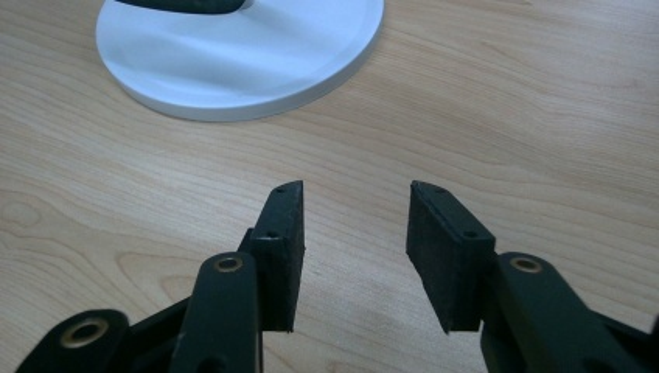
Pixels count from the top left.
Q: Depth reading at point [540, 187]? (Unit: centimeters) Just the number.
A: 17.9
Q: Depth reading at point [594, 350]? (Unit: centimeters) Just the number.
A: 4.8
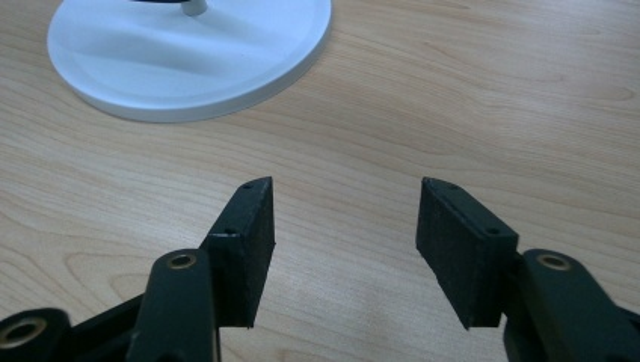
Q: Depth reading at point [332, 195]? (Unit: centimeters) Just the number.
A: 17.9
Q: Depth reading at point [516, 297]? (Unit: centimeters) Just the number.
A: 6.7
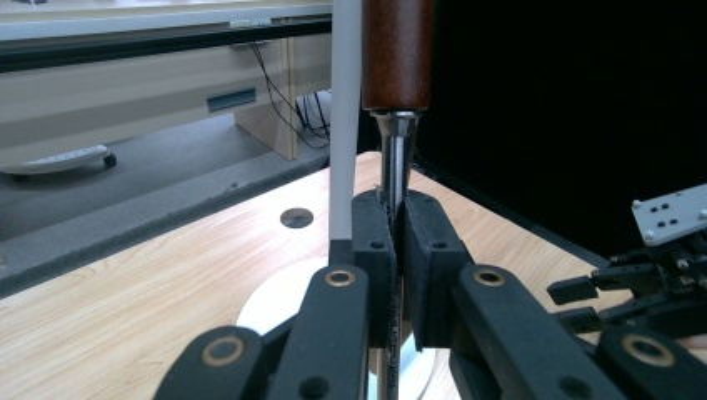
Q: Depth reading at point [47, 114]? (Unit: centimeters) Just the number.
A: 109.2
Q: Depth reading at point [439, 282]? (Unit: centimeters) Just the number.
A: 7.9
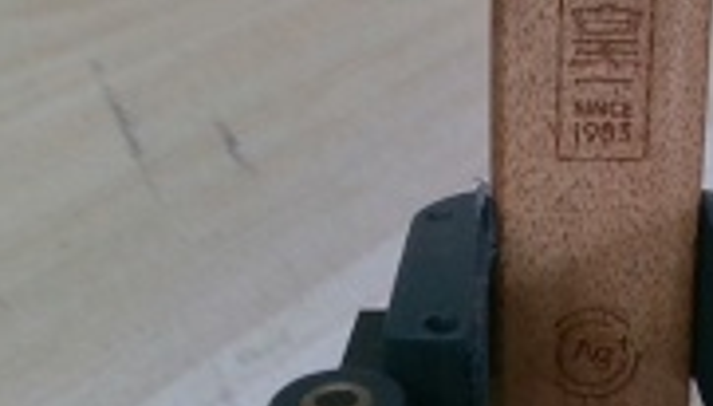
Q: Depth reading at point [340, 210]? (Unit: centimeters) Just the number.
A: 20.4
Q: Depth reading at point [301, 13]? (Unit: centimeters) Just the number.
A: 22.2
